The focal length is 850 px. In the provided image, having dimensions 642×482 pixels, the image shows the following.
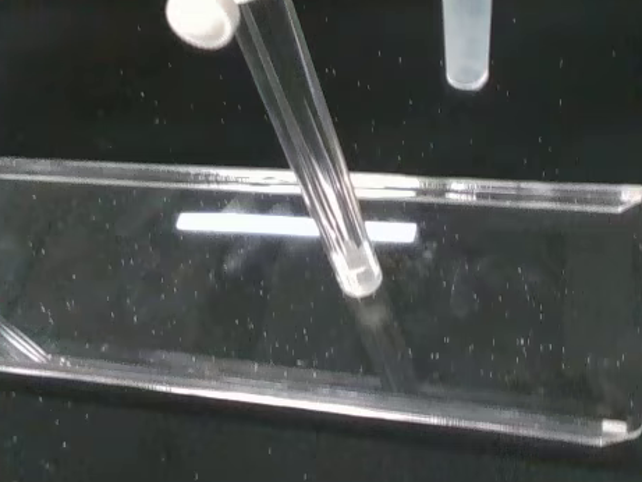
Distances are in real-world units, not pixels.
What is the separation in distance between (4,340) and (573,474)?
21.4 centimetres

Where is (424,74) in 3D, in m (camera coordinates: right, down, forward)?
(0.044, -0.072, 0.365)

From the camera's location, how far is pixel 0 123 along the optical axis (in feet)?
1.338

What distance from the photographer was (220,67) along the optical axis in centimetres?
39.6

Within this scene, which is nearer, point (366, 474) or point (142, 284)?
point (366, 474)

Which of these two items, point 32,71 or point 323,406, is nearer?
point 323,406

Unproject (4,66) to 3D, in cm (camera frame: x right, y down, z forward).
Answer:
(-15.4, -8.6, 43.1)

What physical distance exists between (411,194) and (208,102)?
0.113 m

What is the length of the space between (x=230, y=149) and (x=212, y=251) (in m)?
0.054

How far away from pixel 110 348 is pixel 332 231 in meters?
0.104

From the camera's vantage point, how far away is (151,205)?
0.353 meters

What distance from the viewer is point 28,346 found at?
32.9cm

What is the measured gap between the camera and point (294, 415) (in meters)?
0.288

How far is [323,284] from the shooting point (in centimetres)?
31.1

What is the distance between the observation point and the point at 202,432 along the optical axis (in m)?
0.293

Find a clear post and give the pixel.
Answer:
(307, 133)

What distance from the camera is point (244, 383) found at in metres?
0.297
